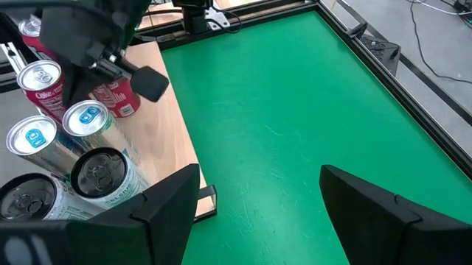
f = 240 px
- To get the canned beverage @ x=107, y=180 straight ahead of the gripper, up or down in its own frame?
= down
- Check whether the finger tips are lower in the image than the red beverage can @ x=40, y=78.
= yes
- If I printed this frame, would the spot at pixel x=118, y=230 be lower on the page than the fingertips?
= yes
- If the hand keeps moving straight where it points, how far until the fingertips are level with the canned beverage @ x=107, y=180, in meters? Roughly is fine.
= 0.11
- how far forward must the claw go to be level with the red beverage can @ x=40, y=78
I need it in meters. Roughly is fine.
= 0.24
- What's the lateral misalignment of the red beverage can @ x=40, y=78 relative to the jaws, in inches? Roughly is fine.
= 11 to the left
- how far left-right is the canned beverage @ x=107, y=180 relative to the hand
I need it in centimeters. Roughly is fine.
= 14 to the left
